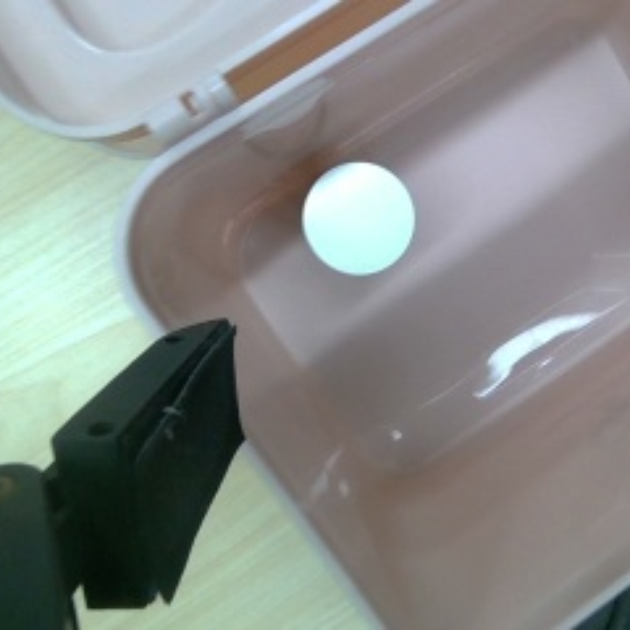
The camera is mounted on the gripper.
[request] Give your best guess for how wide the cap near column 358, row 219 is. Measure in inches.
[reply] about 1.6in
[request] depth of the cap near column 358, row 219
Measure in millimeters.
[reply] about 203mm
